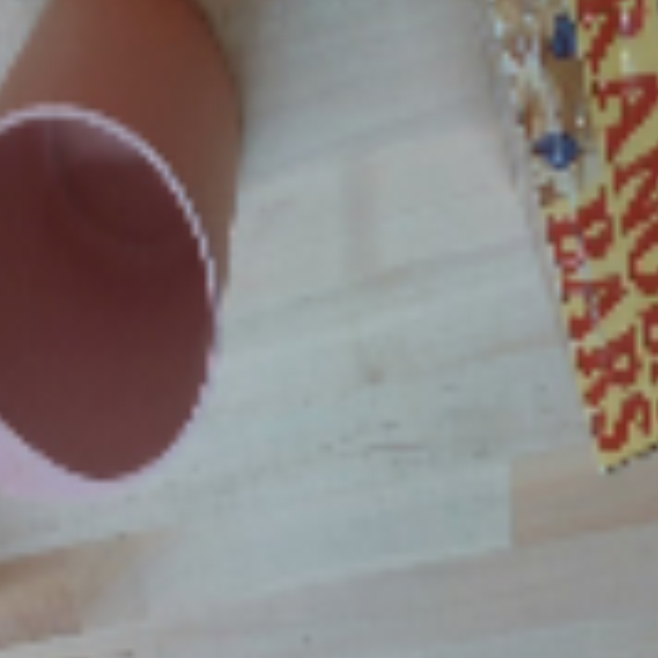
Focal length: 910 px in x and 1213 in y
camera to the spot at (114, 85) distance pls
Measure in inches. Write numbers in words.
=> ten inches
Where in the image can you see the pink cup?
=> (85, 262)
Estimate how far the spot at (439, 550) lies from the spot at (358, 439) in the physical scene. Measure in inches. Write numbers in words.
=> two inches
